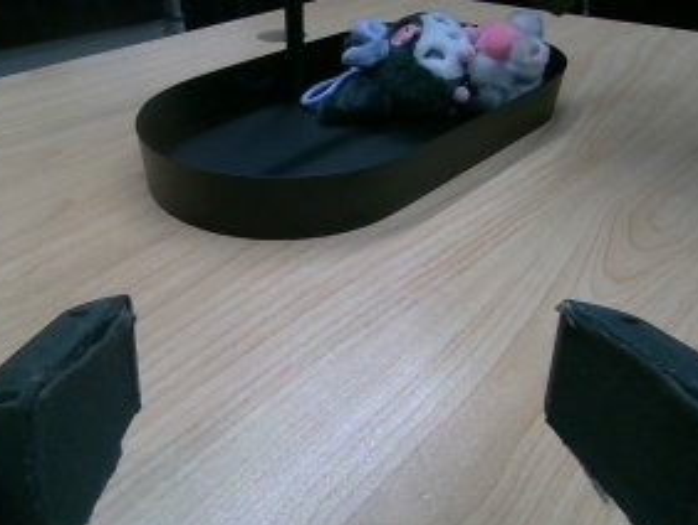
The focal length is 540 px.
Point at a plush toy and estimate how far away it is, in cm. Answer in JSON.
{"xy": [506, 68], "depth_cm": 30.6}
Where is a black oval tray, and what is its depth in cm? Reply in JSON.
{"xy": [342, 182], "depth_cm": 22.8}
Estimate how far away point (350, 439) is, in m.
0.160
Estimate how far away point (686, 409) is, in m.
0.062
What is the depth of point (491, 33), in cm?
30.8
